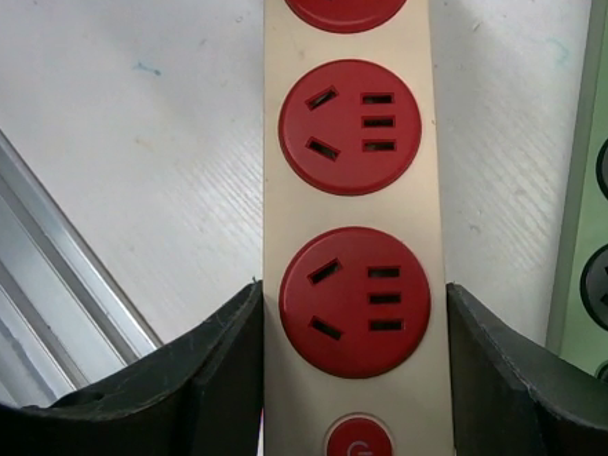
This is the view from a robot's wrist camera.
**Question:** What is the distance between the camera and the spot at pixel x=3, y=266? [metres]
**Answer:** ~0.295 m

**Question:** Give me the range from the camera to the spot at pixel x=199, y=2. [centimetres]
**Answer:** ~27.4 cm

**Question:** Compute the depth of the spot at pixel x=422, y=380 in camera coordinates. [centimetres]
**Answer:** ~12.7 cm

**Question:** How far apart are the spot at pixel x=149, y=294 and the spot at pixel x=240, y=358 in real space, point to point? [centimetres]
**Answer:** ~18.1 cm

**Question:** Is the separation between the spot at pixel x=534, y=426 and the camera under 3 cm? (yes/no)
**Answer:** No

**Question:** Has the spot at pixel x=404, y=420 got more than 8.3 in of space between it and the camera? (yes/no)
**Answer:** No

